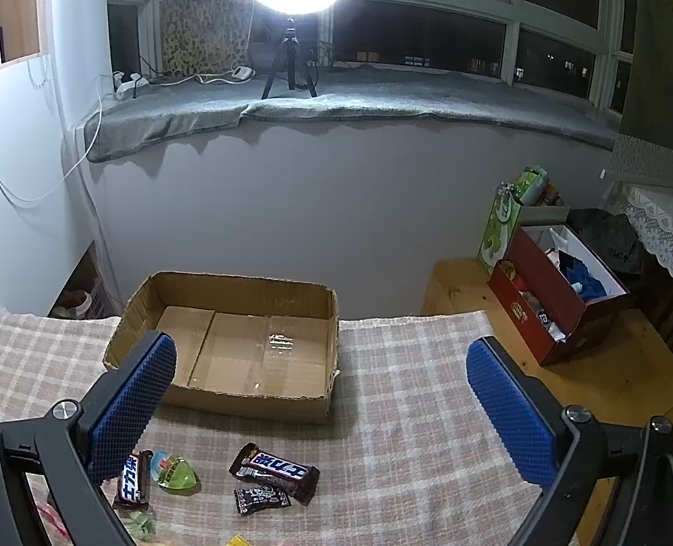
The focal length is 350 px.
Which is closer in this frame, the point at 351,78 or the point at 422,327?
the point at 422,327

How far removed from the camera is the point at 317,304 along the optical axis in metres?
0.47

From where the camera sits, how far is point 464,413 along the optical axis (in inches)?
14.76

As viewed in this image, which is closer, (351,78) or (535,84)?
(351,78)

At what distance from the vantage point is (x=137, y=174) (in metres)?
0.71

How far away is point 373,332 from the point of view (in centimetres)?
47.1

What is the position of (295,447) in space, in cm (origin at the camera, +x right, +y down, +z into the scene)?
(-4.1, 18.7, 34.1)

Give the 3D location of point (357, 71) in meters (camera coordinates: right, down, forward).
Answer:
(0.087, -0.736, 1.141)

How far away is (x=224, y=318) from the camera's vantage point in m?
0.47

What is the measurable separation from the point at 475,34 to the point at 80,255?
5.690 feet

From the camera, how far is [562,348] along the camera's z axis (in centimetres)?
66.5

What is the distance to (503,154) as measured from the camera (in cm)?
80.4

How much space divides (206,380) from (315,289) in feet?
0.59

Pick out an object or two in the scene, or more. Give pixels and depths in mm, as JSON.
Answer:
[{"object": "small black-and-white candy", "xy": [262, 499], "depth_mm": 283}]

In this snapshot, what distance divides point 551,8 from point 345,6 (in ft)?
3.49

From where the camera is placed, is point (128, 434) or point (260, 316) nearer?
point (128, 434)

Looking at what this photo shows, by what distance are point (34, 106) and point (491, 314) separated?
1181 mm

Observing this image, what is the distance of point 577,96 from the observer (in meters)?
1.44
